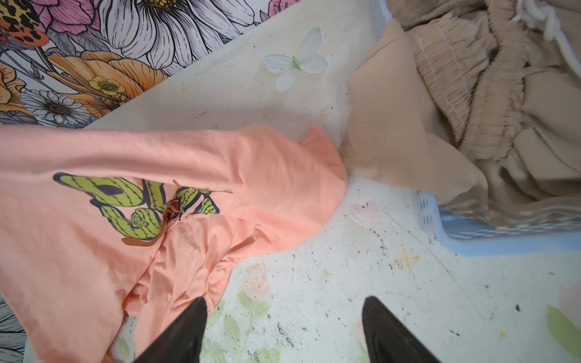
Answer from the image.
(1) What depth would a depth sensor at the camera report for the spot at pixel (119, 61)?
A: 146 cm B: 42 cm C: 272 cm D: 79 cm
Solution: B
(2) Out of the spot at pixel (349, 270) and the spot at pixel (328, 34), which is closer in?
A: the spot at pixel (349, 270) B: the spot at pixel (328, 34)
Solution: A
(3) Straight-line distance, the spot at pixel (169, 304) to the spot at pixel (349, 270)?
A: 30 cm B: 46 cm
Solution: A
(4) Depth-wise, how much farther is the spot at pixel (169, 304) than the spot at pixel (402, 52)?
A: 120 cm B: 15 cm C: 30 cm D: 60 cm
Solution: B
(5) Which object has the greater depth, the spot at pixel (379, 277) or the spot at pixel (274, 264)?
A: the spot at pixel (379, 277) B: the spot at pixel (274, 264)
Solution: B
